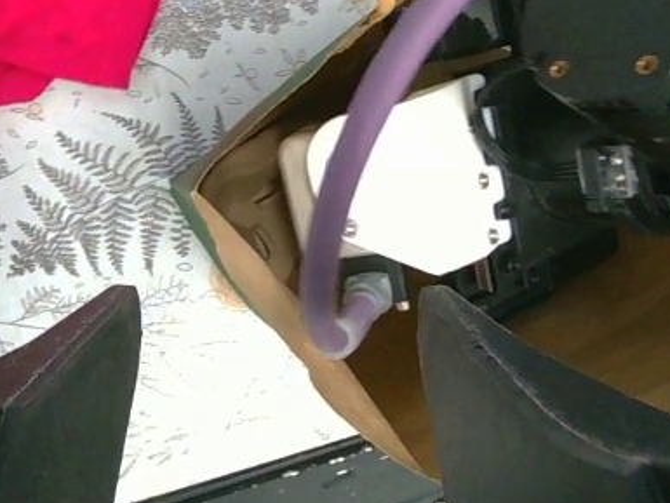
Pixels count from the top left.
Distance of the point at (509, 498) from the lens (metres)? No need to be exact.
Depth: 0.10 metres.

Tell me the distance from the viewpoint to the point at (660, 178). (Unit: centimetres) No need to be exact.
Approximately 23 centimetres.

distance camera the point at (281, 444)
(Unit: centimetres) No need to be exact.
47 centimetres or so.

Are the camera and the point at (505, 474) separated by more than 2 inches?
yep

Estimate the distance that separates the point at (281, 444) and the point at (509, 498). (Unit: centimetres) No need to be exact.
roughly 39 centimetres

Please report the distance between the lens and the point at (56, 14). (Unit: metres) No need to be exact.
Maybe 0.42 metres.

